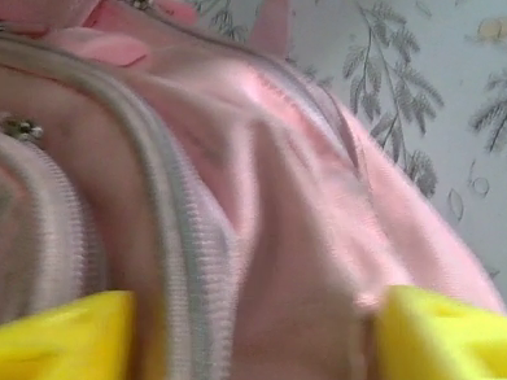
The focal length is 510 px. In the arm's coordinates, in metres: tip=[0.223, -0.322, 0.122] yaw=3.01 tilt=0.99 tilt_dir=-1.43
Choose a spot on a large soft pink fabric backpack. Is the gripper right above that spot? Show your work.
Large soft pink fabric backpack: at (219, 209)
Going straight down, the gripper lands at: (257, 315)
Error right in the picture: about -0.006 m
Error up in the picture: about 0.019 m
Picture right, in the arm's axes = (cos(yaw), sin(yaw)) = (cos(3.01), sin(3.01)) = (-0.991, 0.131)
Picture up, in the arm's axes = (-sin(yaw), cos(yaw)) = (-0.131, -0.991)
Move = error right * picture right + error up * picture up = -0.006 * (-0.991, 0.131) + 0.019 * (-0.131, -0.991) = (0.003, -0.020) m
New position = tip + move = (0.223, -0.322) + (0.003, -0.020) = (0.226, -0.342) m
Distance to move = sqrt(0.003^2 + (-0.020)^2) = 0.02022 m
Lined up (within 0.02 m)? 0.02022 >= 0.02, so no
